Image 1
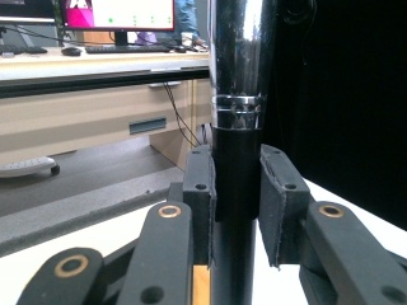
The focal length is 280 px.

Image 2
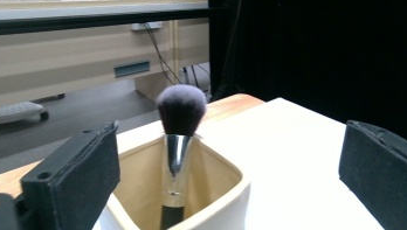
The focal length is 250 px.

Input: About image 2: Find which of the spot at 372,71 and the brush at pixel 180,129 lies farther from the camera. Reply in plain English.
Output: The spot at 372,71, by depth.
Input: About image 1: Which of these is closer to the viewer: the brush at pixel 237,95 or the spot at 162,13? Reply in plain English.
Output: It's the brush at pixel 237,95.
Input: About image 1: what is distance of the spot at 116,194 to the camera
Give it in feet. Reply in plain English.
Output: 5.2 ft or so.
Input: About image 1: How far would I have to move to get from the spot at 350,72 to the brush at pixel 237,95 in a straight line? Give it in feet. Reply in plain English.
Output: Just about 4.2 ft.
